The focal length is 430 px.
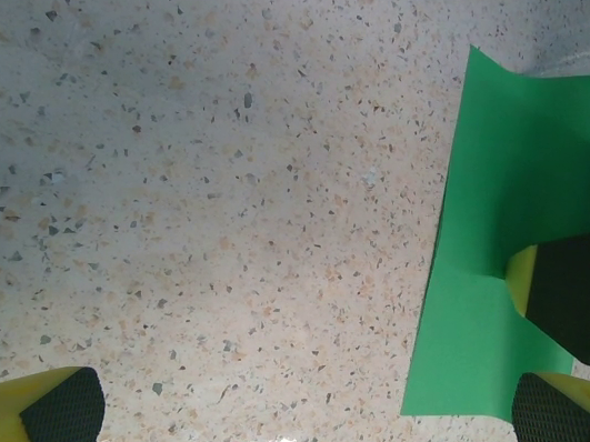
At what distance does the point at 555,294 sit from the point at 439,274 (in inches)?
2.02

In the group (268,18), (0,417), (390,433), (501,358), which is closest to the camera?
(0,417)

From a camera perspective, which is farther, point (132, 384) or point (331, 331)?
point (331, 331)

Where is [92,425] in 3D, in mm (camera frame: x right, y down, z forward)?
(-43, 43, 90)

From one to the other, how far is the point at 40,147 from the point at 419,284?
165 millimetres

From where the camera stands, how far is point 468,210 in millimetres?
225

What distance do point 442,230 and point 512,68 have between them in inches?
4.19

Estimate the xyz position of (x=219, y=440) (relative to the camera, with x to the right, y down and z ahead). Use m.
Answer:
(-0.028, 0.081, 0.156)

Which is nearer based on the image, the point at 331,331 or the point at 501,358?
the point at 331,331

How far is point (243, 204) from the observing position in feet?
0.523

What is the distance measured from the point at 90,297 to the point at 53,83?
6.4 cm

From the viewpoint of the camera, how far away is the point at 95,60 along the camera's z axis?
0.436 ft

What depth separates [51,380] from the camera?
0.081 m

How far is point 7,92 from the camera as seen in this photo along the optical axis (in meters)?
0.122

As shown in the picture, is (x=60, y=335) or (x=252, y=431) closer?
(x=60, y=335)

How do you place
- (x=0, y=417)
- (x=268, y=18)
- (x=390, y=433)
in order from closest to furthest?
(x=0, y=417) → (x=268, y=18) → (x=390, y=433)

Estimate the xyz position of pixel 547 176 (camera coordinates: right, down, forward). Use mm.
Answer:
(149, -26, 251)

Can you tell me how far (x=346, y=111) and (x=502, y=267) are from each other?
5.25 inches

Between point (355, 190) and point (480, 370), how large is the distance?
0.132 meters

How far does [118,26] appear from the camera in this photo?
136mm

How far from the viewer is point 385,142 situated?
19.4 cm

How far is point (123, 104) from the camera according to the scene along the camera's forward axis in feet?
0.451

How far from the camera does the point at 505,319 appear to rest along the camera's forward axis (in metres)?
0.242
